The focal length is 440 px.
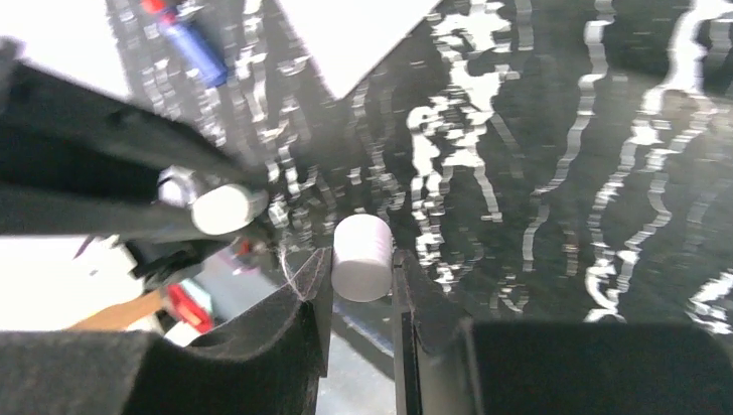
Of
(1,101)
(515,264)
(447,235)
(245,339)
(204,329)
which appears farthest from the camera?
(204,329)

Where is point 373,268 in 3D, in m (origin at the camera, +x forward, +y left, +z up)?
(0.131, -0.002, -0.018)

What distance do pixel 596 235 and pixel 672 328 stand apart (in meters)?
0.232

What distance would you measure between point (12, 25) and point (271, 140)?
0.443m

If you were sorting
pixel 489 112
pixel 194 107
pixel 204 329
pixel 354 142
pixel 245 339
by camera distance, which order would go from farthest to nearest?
pixel 204 329
pixel 194 107
pixel 354 142
pixel 489 112
pixel 245 339

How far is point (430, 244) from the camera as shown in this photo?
0.346 meters

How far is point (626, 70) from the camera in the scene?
0.628 feet

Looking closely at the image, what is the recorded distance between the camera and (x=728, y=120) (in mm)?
173

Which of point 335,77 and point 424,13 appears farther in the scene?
point 335,77

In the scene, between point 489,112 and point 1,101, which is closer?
point 1,101

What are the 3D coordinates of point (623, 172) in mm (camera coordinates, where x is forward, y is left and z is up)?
(213, -130, 18)

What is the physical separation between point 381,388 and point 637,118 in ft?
1.453

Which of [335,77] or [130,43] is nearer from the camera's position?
[335,77]

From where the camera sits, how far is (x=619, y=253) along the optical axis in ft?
0.766

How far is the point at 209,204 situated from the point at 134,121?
0.174 ft

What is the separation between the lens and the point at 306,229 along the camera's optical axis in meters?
0.484

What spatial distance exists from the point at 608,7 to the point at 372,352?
1.389ft

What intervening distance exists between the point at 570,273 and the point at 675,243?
0.211ft

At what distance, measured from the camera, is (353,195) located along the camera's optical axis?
0.390m

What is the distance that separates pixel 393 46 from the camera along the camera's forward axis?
280 mm

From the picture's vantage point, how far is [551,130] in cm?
23.0

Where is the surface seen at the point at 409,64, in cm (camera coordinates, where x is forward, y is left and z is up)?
(28.0, -2.8, 9.2)

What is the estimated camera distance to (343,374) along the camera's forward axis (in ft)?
1.970
